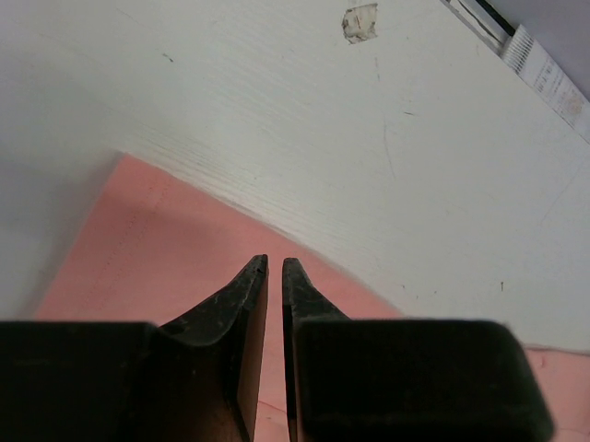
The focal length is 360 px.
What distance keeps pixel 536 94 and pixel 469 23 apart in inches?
4.00

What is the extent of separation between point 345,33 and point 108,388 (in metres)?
0.240

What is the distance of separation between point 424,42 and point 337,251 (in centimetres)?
16.0

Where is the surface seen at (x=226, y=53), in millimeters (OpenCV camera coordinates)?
(-33, -93, 195)

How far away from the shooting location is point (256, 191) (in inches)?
8.47

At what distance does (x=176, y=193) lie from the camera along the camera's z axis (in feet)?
0.638

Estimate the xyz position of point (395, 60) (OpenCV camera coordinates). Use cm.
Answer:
(7.3, -11.2, 24.5)

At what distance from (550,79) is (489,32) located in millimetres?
85

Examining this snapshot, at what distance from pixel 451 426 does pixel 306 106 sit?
0.211 meters

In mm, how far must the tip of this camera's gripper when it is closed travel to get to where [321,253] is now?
96

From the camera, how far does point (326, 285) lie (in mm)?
247

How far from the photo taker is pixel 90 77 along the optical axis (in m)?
0.169

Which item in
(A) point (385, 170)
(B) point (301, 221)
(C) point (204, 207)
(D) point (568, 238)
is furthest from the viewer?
(D) point (568, 238)

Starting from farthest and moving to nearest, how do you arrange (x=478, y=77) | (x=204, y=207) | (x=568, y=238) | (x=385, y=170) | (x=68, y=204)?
(x=568, y=238) → (x=478, y=77) → (x=385, y=170) → (x=204, y=207) → (x=68, y=204)

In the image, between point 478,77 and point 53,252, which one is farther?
point 478,77

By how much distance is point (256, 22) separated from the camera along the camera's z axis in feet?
0.655

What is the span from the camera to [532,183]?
1.102ft

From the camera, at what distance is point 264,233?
0.220 m

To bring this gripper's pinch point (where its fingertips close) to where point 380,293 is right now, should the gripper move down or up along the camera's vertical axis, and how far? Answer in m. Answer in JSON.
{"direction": "down", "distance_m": 0.035}

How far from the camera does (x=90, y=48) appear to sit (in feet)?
0.549

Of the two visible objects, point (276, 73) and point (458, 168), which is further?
point (458, 168)

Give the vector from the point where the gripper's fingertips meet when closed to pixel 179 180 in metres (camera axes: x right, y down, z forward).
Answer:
(-0.053, -0.041, 0.045)

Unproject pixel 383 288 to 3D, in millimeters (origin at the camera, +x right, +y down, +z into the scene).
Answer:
(71, 48, 272)

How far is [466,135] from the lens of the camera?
0.286 meters

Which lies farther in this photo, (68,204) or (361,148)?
(361,148)

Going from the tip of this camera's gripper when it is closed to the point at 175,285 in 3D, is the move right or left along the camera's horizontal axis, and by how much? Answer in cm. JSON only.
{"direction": "left", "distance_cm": 5.7}

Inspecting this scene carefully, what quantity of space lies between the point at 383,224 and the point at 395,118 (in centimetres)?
7.5
